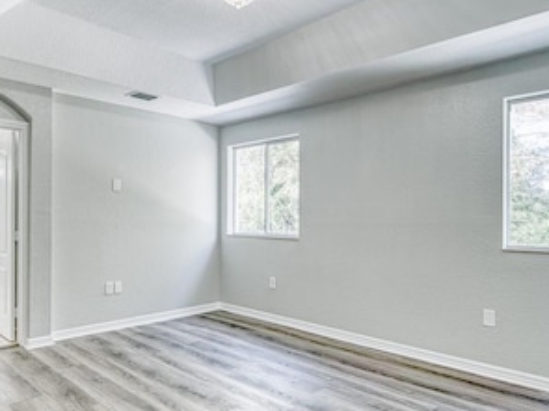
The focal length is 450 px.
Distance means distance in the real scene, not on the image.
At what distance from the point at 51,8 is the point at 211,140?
8.40 feet

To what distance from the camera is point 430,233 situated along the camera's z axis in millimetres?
3864

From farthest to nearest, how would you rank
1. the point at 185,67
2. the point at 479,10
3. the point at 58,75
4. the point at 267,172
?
1. the point at 267,172
2. the point at 185,67
3. the point at 58,75
4. the point at 479,10

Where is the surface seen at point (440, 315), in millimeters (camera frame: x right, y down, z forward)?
(1320, 910, 3780)

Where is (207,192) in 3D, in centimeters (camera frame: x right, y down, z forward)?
(-86, -14, 551)

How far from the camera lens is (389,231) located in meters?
4.11

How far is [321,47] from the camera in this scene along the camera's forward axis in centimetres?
366

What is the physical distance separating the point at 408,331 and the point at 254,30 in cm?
284

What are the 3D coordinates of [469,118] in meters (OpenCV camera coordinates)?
(1.48, -0.66, 3.69)

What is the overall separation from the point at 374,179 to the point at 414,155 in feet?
1.35

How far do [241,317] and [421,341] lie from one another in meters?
2.12

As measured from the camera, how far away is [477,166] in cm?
364

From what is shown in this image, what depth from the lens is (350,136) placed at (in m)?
4.43

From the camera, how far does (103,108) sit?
4481 mm

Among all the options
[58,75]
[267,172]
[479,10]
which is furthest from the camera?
[267,172]

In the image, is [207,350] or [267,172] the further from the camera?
[267,172]

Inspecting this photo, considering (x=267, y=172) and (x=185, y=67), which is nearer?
(x=185, y=67)

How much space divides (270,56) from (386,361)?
9.11 feet

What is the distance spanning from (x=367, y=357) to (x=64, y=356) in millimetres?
2568

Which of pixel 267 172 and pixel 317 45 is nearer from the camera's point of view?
pixel 317 45

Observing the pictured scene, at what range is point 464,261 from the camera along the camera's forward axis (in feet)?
12.1

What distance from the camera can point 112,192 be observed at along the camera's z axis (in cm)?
455

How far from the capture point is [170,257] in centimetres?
506
